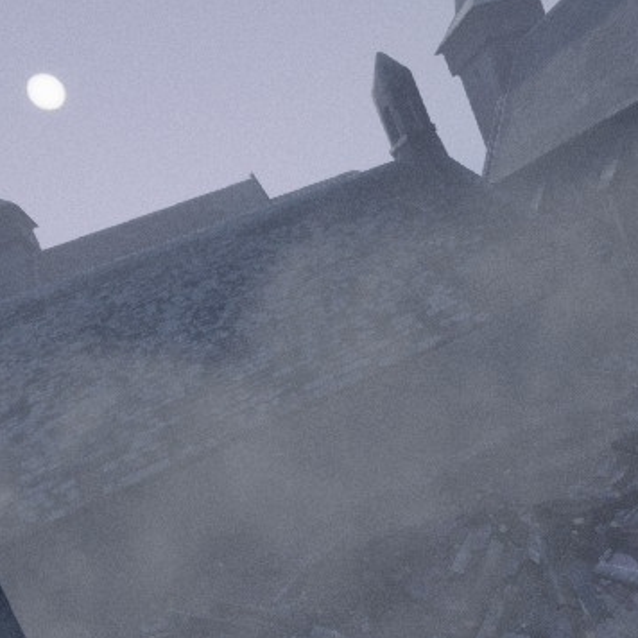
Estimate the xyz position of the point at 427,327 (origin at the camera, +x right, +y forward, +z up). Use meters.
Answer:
(3.08, 15.83, -0.23)

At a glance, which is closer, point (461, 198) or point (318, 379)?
point (318, 379)

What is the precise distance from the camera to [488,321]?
50.6ft

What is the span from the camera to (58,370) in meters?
16.9

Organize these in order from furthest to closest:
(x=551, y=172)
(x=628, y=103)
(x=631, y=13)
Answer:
1. (x=551, y=172)
2. (x=631, y=13)
3. (x=628, y=103)

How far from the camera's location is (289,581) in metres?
11.4

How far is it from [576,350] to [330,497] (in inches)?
329

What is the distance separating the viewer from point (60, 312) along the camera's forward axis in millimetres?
18926

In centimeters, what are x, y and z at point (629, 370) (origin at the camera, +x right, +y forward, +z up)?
(768, 1347, -126)

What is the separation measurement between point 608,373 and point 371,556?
858 centimetres

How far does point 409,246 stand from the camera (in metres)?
18.5

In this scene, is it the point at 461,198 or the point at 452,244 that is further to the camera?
the point at 461,198

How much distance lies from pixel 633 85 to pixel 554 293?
8034mm

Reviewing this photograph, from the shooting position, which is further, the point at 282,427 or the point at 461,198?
the point at 461,198

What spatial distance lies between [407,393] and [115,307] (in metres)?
9.62

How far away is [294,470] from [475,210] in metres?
10.8

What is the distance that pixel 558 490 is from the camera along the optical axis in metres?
9.88

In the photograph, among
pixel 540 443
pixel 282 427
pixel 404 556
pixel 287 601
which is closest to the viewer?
pixel 404 556

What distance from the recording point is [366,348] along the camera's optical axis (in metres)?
15.6

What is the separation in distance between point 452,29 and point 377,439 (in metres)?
23.8

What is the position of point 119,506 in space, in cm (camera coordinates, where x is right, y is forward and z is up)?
(-457, 1371, -436)

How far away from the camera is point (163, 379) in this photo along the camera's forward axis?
15899 mm

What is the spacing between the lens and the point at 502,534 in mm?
8666
